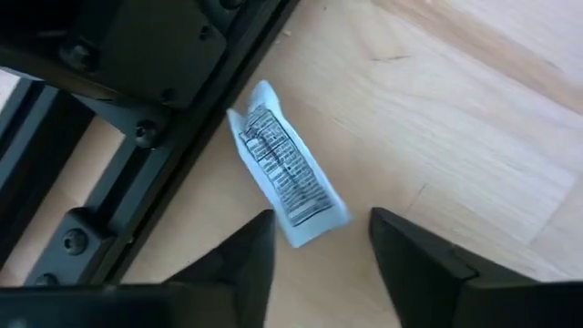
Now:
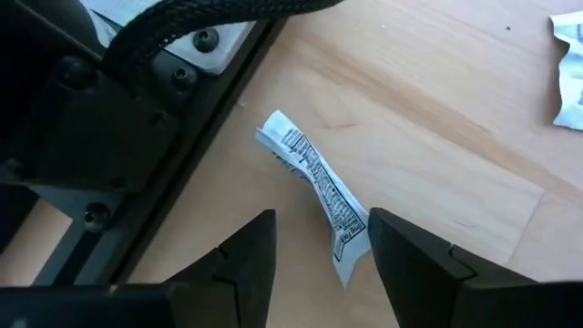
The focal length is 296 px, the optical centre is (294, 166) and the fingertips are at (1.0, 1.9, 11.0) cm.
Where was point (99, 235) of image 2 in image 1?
[148, 151]
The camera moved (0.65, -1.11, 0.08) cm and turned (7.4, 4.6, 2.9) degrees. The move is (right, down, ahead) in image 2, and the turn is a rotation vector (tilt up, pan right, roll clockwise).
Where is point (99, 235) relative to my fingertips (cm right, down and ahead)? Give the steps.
Same point in image 1: (148, 151)
Lens distortion: small
Without the rotation = (148, 151) rotated by (-7.4, -4.6, -2.9) degrees = (117, 198)
Disparity in y = 198 - 235 = -37 px
Pixels from centre = 198 - 166 = 32 px
Depth = (focal length * move down - pixels from centre * move ahead) / disparity = (296 * (-1.11) - 32 * 0.08) / (-37) = (-328.56 - 2.56) / (-37) = -331.12 / (-37) = 8.9 cm
Right of the camera = (x - centre x) * depth / focal length = (99 - 294) * 8.9 / 296 = -5.9 cm
Down from the camera = (y - centre y) * depth / focal length = (235 - 166) * 8.9 / 296 = 2.1 cm
From the fingertips = (right, down, depth) - fingertips = (-5.9, 2.1, 8.9) - (1.0, 1.9, 11.0) = (-6.9, 0.2, -2.1) cm
Is that point where the fingertips would close? no
